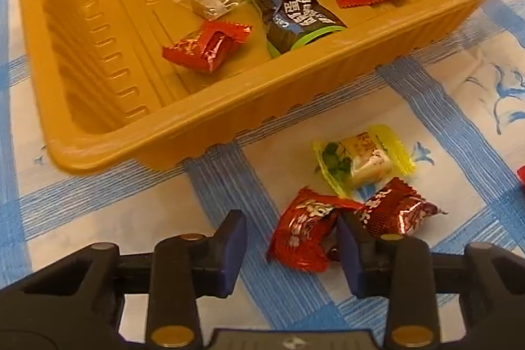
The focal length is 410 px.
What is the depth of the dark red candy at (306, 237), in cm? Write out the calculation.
Actual span ~ 3.5 cm
Edge pixels: (289, 267), (332, 196)
Apparent span = sqrt((332 - 289)**2 + (267 - 196)**2) = 83 px
Distance from the camera = focal length * actual span / apparent span = 410 * 3.5 / 83 = 17.3 cm
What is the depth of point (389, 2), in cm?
27.4
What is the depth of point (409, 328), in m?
0.06
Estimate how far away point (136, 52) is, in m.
0.24
